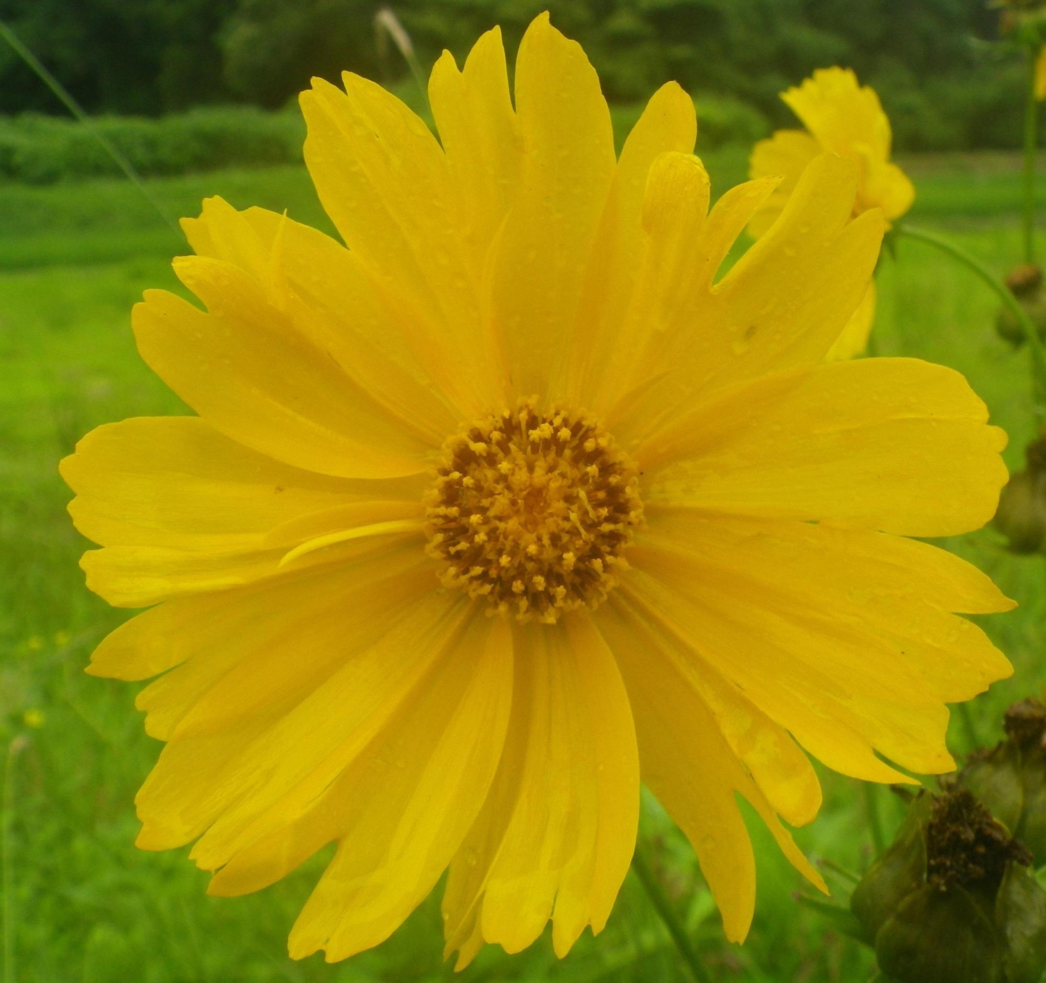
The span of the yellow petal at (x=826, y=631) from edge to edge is 12 millimetres.
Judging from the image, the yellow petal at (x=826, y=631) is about 22 millimetres long.
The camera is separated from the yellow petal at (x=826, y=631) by 92 millimetres.
